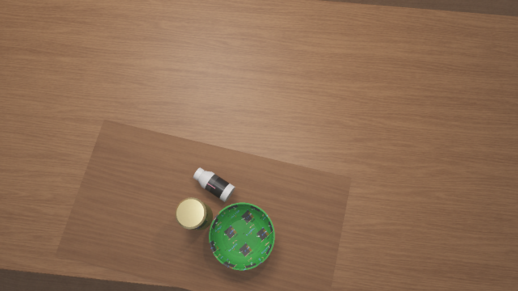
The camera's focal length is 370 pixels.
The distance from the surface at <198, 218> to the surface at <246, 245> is 16.1 cm.
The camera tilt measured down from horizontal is 76°.
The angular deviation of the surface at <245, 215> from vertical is 60°.
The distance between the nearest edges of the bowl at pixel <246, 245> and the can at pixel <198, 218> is 0.7 cm.
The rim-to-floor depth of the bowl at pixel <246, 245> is 4.0 cm.
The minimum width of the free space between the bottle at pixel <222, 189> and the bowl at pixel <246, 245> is 1.6 cm.
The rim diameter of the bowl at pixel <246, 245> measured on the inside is 14.3 cm.
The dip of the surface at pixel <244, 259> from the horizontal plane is 34°.
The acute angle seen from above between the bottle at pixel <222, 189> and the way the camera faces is 56°.
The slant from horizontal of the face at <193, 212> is 0°.
